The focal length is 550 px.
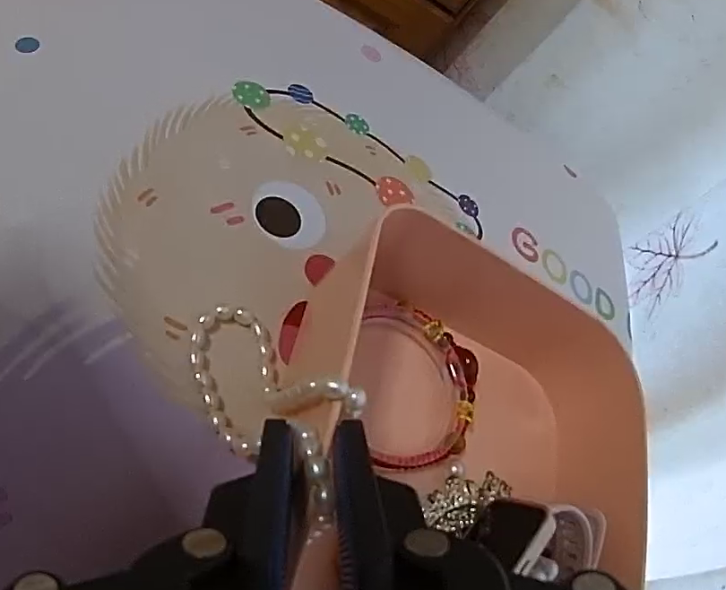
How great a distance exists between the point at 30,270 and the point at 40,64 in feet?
0.303

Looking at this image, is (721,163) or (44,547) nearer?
(44,547)

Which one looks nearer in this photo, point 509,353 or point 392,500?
point 392,500

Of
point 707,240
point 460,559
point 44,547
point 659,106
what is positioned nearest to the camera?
point 460,559

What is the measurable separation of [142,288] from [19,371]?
0.154 feet

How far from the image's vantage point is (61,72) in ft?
0.580

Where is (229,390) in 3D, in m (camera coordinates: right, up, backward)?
(-0.040, -0.029, -0.161)

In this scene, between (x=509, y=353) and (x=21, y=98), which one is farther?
(x=509, y=353)

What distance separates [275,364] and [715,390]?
21.0 centimetres

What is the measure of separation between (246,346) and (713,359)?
0.722 ft

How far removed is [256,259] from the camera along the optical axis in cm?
18.7

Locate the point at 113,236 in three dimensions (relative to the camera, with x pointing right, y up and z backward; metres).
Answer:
(-0.079, 0.019, -0.162)

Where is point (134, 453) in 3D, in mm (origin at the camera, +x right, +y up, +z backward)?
(-62, -44, -137)

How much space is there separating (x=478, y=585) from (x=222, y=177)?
0.546 ft

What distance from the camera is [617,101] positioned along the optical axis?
1.102 feet

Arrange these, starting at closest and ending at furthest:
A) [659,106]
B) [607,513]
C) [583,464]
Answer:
[607,513], [583,464], [659,106]

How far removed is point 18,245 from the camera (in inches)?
5.63

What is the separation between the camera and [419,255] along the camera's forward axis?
0.183 meters

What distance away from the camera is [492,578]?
0.070m

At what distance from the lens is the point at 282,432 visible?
0.353ft

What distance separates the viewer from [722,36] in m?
0.273

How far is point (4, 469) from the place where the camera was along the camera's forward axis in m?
0.116

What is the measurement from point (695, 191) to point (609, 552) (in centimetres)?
23.4
